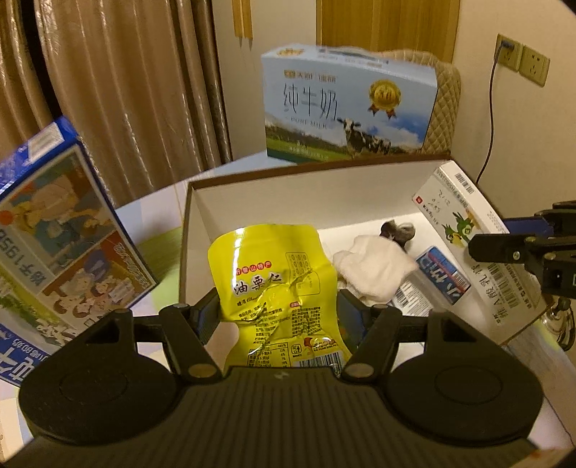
nearer the camera, the point at 439,268 or the point at 429,238 = point at 439,268
camera-to-point at 297,227 distance (cm) = 16.3
range to the point at 302,66 (cm) = 35.0
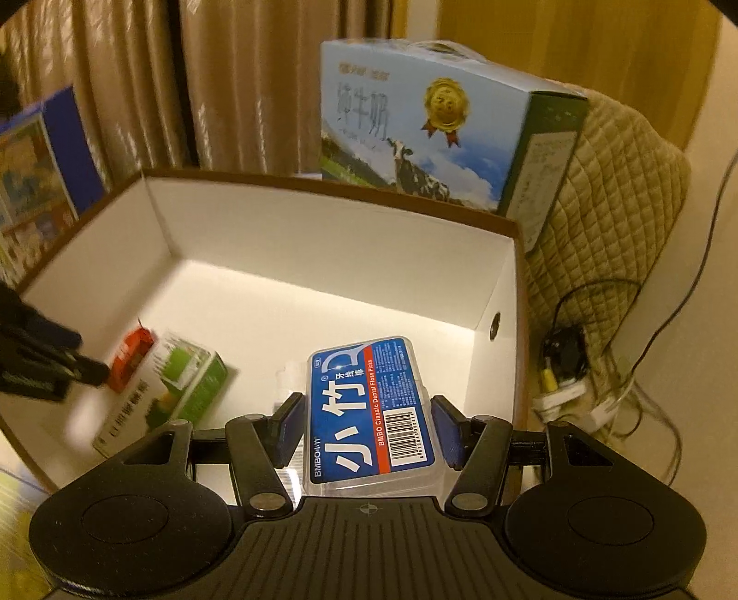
nearer the camera, the point at 528,172 or the point at 316,266 = point at 528,172
camera-to-point at 386,66 distance (cm) = 26.0
range to the point at 135,204 (cm) = 26.8
